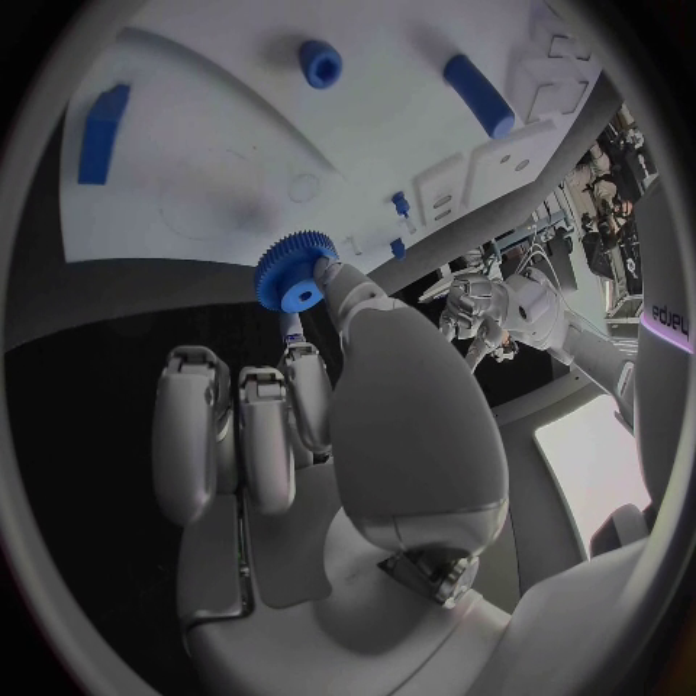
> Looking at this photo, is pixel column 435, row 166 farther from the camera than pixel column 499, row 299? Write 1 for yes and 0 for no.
0
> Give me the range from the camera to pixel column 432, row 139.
Its depth is about 108 mm.
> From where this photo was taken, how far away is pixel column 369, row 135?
Pixel column 369, row 135 sits about 96 mm away.
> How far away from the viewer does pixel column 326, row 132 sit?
It's about 87 mm away.
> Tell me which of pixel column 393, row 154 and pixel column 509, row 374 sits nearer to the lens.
It looks like pixel column 393, row 154 is nearer.
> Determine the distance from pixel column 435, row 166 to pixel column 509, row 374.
Best guess: 3093 mm.
